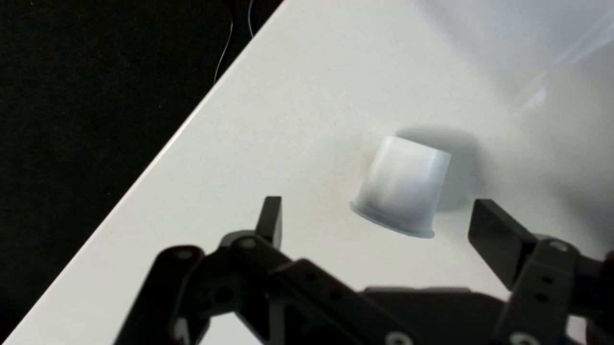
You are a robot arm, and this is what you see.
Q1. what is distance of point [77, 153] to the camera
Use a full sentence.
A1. The camera depth at point [77, 153] is 1111 mm.

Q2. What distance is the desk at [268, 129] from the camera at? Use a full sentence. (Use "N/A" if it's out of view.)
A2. Judging by eye, the desk at [268, 129] is 210 mm from the camera.

